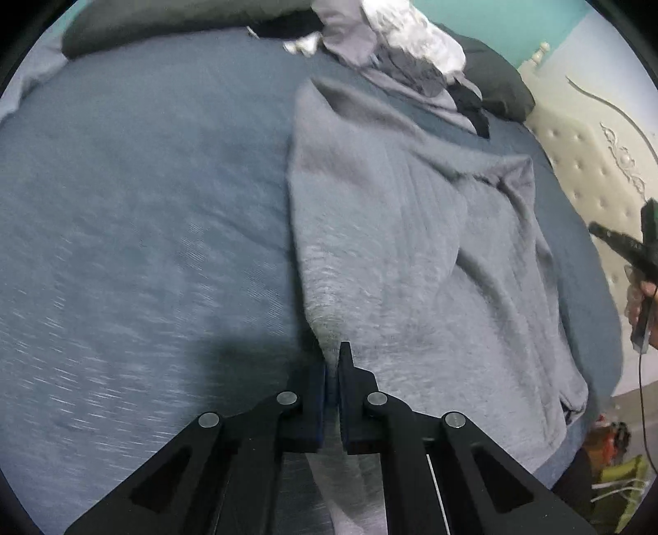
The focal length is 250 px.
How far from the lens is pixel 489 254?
0.248 m

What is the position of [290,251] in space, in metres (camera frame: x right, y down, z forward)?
(-0.031, -0.023, 0.197)

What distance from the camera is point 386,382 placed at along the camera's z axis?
156mm

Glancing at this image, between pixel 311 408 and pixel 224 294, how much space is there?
12.0cm

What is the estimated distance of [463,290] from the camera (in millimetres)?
217

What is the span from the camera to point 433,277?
186mm

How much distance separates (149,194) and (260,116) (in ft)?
0.555

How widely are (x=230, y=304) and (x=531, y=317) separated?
12.58 inches

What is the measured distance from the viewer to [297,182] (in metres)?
0.193

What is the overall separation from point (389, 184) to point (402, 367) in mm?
149

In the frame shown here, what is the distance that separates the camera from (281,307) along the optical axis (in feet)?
0.580

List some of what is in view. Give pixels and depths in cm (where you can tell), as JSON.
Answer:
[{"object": "blue bed cover", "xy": [136, 214], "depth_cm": 16.4}, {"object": "padded cream headboard", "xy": [588, 165]}, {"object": "grey knit garment", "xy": [411, 255], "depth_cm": 18.7}]

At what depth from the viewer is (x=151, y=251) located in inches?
6.27

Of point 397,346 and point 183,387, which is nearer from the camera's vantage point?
point 183,387

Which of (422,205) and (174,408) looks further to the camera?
(422,205)

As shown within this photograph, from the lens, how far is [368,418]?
0.231 ft

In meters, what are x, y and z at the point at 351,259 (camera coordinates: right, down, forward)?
(0.014, -0.014, 0.170)

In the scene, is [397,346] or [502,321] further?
[502,321]
